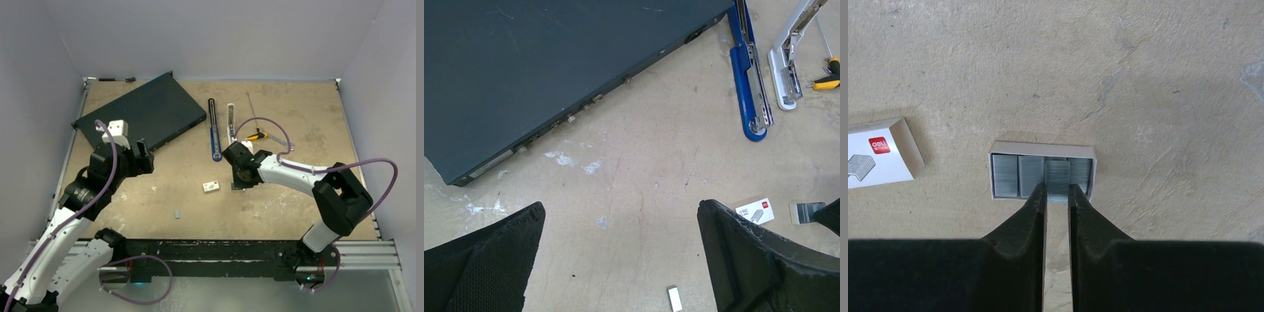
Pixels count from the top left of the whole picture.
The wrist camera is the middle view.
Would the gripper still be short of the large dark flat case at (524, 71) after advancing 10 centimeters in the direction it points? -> Yep.
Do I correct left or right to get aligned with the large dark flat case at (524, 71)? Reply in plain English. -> Aligning the TCP with the large dark flat case at (524, 71) requires a shift to the left.
